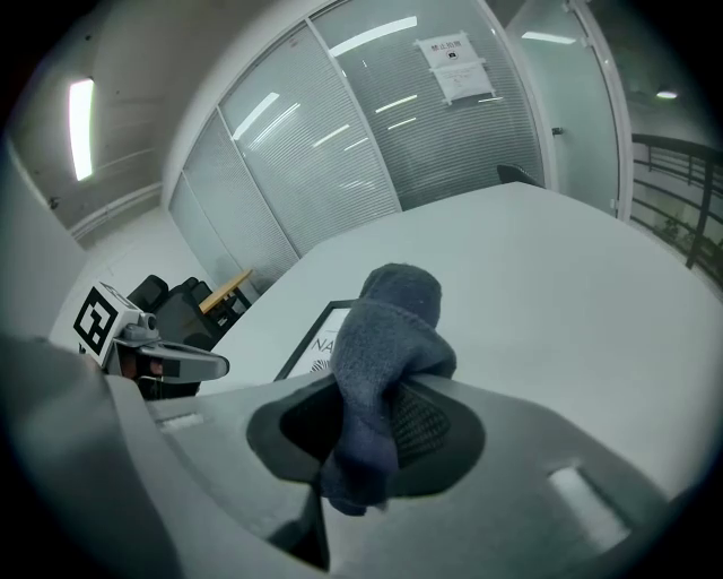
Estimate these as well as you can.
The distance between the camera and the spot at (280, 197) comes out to one hundred thirty-five centimetres.
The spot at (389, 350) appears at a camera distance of eight centimetres.
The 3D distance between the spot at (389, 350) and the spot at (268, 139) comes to one hundred seventy-six centimetres.
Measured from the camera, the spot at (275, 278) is two hundred centimetres away.
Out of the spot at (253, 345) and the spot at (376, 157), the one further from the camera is the spot at (376, 157).
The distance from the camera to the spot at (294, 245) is one hundred sixty-three centimetres.
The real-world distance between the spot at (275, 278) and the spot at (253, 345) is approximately one hundred ninety-one centimetres.
